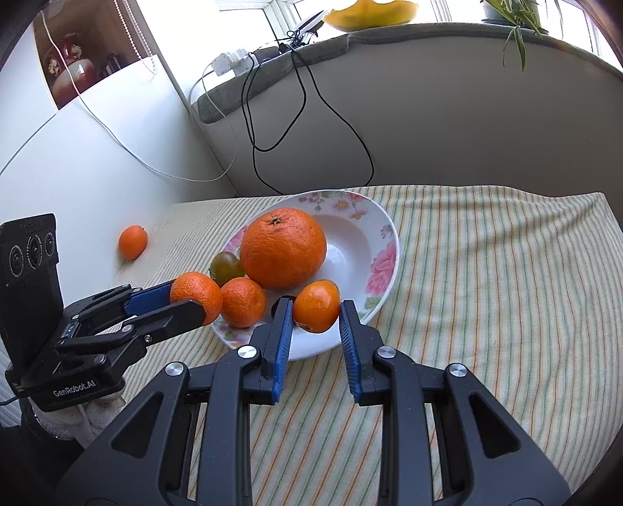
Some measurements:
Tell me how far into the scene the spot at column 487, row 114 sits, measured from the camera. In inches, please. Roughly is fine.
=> 11 inches
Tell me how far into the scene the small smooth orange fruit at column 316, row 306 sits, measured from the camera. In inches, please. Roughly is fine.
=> 5 inches
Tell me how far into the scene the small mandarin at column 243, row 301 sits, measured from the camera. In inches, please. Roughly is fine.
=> 6 inches
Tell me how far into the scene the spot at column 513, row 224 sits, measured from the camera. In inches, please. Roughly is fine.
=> 7 inches
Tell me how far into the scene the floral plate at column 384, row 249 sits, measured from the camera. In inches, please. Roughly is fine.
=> 7 inches
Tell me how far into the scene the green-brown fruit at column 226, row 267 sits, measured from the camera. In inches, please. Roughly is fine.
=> 8 inches
